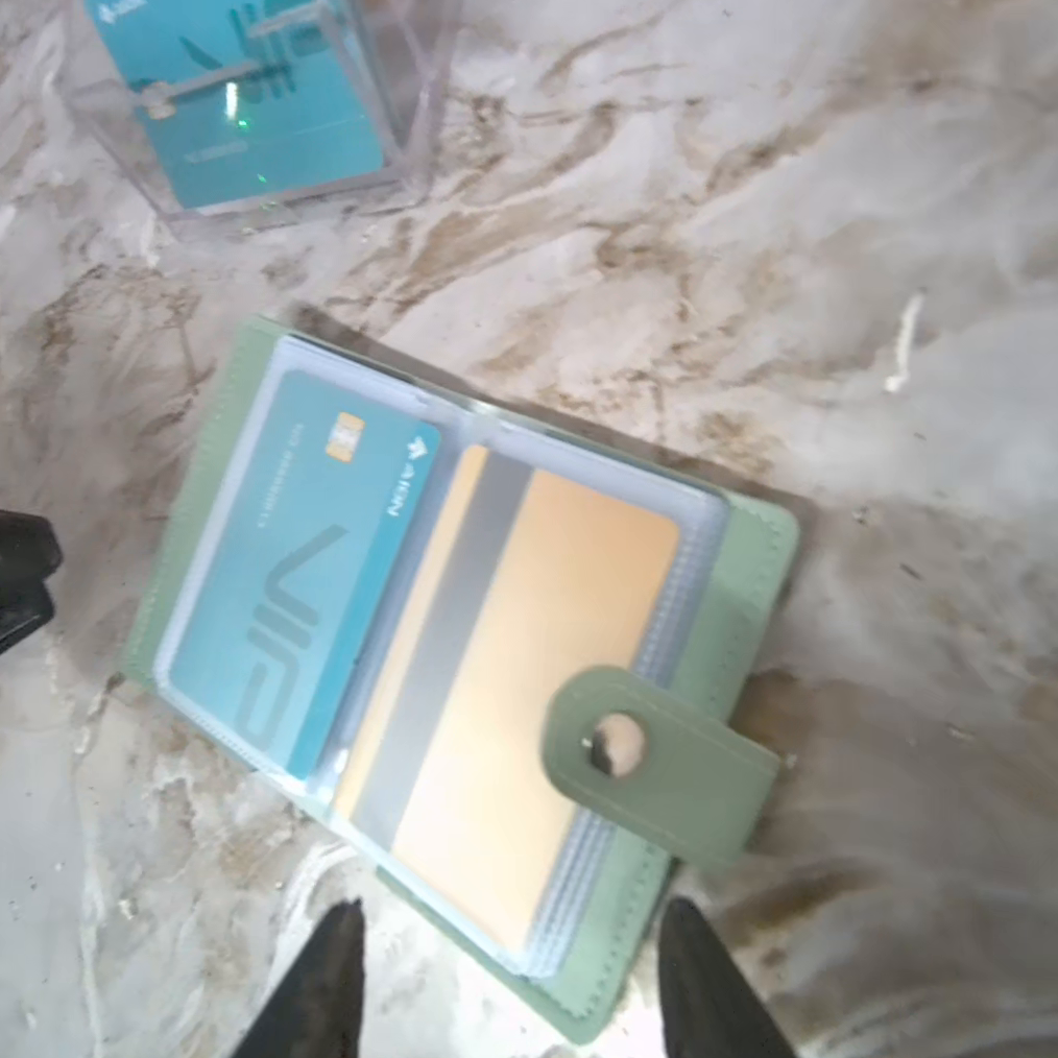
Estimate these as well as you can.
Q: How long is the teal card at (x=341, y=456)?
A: About 8.5 cm, I think.
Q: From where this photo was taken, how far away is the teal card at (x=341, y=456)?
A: Around 17.6 cm.
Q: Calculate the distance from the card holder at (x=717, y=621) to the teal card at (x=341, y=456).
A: That's roughly 9.8 cm.
